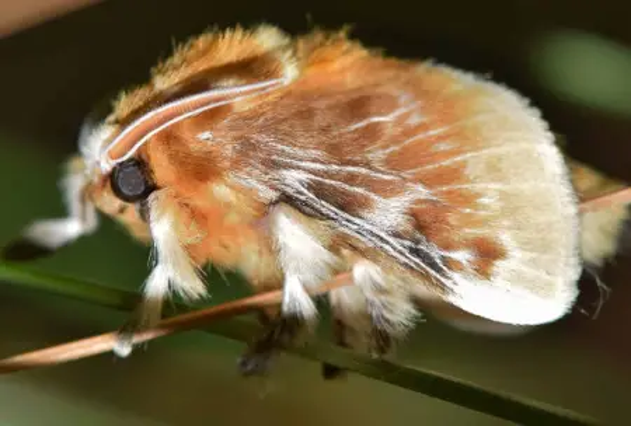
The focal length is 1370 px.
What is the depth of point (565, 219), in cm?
3.9
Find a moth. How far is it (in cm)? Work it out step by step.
Location: (331, 189)
Endpoints: (70, 160), (579, 223)
Size in pixels = sqrt((579 - 70)**2 + (223 - 160)**2) = 513 px
True size ~ 1.5 cm
Distance from the camera = focal length * true size / size in pixels = 1370 * 1.5 / 513 = 4.0 cm
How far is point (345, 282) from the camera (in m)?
0.04
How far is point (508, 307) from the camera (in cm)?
3.9
